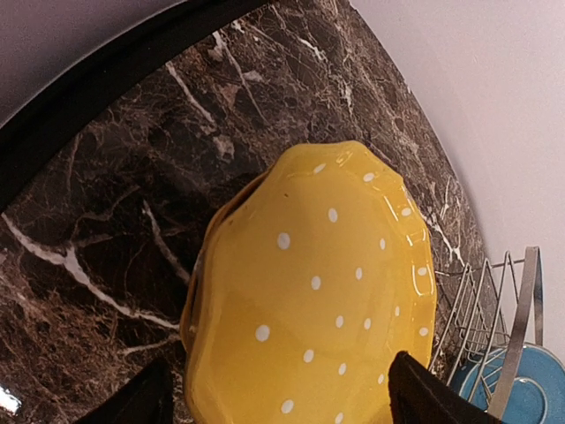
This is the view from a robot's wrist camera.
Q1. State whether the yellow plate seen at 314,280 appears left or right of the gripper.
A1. Right.

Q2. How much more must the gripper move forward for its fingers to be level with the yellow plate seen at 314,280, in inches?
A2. 2.1 in.

